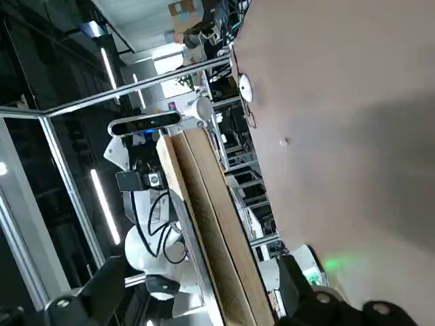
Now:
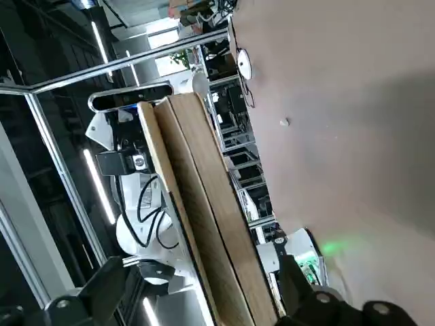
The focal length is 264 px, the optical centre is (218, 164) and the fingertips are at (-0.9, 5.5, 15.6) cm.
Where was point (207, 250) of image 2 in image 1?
[213, 251]
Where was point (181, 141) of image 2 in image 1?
[193, 163]
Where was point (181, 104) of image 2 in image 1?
[193, 136]
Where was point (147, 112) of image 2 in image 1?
[168, 143]
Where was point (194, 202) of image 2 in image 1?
[202, 210]
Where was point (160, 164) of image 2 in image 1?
[177, 179]
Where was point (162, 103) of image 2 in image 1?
[178, 135]
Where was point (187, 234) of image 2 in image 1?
[197, 235]
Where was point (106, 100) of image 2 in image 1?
[123, 127]
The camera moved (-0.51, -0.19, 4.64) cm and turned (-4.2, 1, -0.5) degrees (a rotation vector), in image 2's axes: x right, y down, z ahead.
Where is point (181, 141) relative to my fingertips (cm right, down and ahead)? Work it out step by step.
Match in image 1: (193, 163)
Lens distortion: small
Corrected for the turn = (193, 163) rotated by (4.2, -1, 0.5) degrees = (188, 143)
Parallax in x = 188 - 181 = 7 px, too small to triangulate
Depth by eye ≈ 16.1 cm
Right of the camera = (x - centre x) · depth / focal length = (181 - 218) · 16.1 / 264 = -2.3 cm
Down from the camera = (y - centre y) · depth / focal length = (141 - 164) · 16.1 / 264 = -1.4 cm
From the fingertips = (right, down, depth) - fingertips = (-2.3, -1.4, 16.1) - (-0.9, 5.5, 15.6) = (-1.4, -6.9, 0.5) cm
Would the fingertips close on that exact spot? no
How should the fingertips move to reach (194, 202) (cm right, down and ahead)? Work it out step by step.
Match in image 1: (202, 210)
Lens distortion: small, but the parallax is too slight for a reliable depth
Depth by eye ≈ 16.3 cm
Right of the camera = (x - centre x) · depth / focal length = (194 - 218) · 16.3 / 264 = -1.5 cm
Down from the camera = (y - centre y) · depth / focal length = (202 - 164) · 16.3 / 264 = 2.3 cm
From the fingertips = (right, down, depth) - fingertips = (-1.5, 2.3, 16.3) - (-0.9, 5.5, 15.6) = (-0.6, -3.2, 0.7) cm
Would the fingertips close on that exact spot? no
